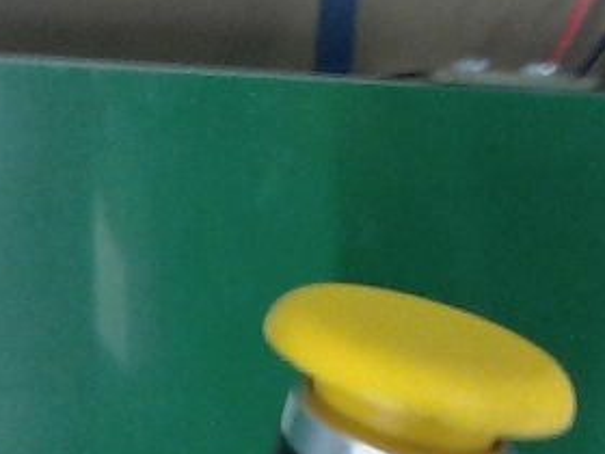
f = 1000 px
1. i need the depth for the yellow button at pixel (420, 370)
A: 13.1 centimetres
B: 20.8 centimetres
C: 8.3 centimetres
A: 13.1 centimetres
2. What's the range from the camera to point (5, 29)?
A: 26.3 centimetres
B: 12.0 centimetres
A: 26.3 centimetres
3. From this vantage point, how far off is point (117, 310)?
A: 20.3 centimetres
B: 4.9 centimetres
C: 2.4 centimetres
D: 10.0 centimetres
A: 20.3 centimetres
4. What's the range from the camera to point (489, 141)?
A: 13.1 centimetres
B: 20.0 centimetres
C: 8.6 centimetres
B: 20.0 centimetres
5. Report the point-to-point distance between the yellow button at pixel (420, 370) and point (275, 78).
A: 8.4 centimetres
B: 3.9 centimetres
A: 8.4 centimetres
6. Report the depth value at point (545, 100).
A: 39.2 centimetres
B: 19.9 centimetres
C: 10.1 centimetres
B: 19.9 centimetres
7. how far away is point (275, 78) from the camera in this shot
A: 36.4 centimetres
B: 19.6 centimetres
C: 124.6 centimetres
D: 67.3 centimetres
B: 19.6 centimetres
